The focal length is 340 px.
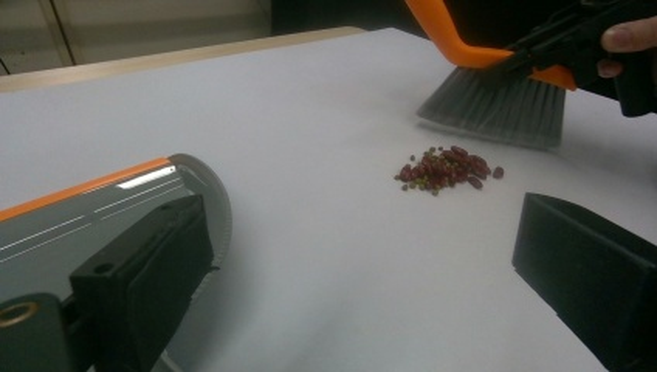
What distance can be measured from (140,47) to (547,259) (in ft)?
5.244

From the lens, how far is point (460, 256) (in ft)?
0.702

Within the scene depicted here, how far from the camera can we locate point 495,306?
0.188 metres

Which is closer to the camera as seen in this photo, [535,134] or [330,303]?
[330,303]

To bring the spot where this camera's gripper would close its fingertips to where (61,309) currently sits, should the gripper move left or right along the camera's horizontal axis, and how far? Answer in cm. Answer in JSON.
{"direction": "left", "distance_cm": 5.1}

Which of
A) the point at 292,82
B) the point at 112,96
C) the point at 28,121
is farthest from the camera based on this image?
the point at 292,82

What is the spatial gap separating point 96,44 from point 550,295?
1.568 meters

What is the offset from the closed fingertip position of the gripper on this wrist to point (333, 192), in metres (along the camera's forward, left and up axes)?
(0.134, 0.006, 0.002)

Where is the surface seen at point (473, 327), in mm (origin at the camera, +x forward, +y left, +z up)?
(176, -76, -74)

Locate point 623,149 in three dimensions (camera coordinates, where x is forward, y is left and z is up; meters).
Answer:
(0.364, -0.322, 0.040)

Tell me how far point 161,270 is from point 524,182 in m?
0.303

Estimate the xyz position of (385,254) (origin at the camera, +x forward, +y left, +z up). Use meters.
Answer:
(0.207, -0.035, -0.042)

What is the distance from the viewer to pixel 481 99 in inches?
12.52

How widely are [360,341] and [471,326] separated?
0.202 feet

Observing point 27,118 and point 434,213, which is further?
point 27,118

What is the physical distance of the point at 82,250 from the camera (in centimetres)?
18.0

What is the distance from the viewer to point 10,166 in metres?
0.226

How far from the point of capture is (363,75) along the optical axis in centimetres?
44.5

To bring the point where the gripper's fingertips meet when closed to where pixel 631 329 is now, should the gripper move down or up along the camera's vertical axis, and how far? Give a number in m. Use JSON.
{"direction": "down", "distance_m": 0.019}

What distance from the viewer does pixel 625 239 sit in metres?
0.066

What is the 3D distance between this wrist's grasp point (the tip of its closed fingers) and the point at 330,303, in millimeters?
84

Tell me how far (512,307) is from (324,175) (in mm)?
150

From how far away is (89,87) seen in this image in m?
0.328

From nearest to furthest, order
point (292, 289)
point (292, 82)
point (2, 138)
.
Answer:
point (292, 289) < point (2, 138) < point (292, 82)

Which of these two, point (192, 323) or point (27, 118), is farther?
point (27, 118)

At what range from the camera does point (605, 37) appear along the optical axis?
247mm

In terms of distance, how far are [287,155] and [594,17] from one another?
0.844 ft
